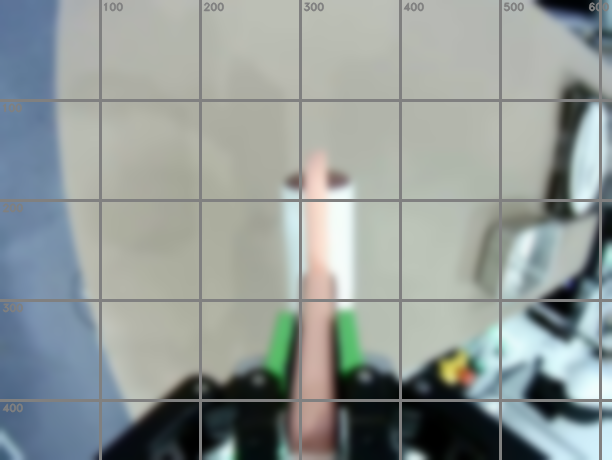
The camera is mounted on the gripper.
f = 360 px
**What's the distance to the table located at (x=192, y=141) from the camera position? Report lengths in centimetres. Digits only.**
26.9

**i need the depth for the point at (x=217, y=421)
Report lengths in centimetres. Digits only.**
9.9

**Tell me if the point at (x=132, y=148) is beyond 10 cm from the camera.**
Yes.

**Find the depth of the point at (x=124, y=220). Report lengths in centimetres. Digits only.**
26.3

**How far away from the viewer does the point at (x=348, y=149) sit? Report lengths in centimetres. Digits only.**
33.9

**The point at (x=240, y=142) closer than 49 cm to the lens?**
Yes.

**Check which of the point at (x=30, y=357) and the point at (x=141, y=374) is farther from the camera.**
point at (x=30, y=357)

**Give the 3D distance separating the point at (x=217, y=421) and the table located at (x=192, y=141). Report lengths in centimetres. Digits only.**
22.2

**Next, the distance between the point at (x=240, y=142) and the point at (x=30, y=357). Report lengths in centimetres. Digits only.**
132.6

